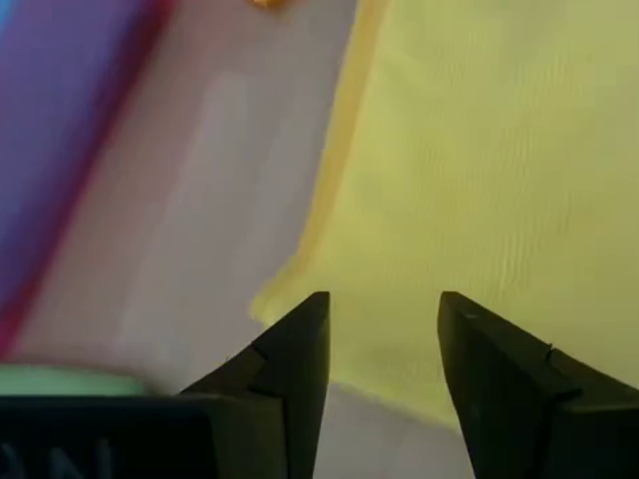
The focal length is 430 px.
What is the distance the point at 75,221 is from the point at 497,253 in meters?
0.207

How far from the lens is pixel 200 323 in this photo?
0.605 ft

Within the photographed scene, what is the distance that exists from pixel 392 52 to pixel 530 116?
0.200ft

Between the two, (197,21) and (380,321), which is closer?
(380,321)

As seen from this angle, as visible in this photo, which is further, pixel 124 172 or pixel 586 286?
pixel 124 172

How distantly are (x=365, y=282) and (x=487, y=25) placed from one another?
0.107m

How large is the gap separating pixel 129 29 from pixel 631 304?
254 millimetres

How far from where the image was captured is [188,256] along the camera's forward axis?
7.68 inches

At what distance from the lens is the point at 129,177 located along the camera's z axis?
221mm

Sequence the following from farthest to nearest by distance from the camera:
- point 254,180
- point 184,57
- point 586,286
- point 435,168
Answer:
point 184,57 → point 254,180 → point 435,168 → point 586,286

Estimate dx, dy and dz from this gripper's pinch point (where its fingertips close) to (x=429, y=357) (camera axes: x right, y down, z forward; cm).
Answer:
(2.1, 2.0, 3.5)

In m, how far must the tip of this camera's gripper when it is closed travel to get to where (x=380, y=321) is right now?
0.045

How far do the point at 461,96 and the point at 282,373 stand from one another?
0.131 m

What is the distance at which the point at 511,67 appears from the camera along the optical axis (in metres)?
0.152

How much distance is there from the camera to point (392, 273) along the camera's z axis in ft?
0.506

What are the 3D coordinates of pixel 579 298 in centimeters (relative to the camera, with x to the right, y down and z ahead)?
(8.2, 1.9, 13.0)

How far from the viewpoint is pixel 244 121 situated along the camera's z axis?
19.9 centimetres

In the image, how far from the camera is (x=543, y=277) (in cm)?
13.5

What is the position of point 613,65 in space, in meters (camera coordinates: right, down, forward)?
(0.099, -0.058, 0.139)

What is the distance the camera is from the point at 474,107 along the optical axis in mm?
154

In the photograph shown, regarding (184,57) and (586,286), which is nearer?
(586,286)

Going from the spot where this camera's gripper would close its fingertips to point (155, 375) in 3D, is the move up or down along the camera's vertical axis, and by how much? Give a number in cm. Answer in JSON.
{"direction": "down", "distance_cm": 3.9}

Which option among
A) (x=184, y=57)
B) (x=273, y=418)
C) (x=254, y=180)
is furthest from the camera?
(x=184, y=57)

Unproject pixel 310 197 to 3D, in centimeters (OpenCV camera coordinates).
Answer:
(-0.3, -1.7, 17.6)

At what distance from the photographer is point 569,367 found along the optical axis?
0.216 ft

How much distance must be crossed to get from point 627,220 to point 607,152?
23 mm

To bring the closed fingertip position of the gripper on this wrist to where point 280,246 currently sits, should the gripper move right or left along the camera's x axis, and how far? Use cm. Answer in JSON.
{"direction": "left", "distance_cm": 3.2}
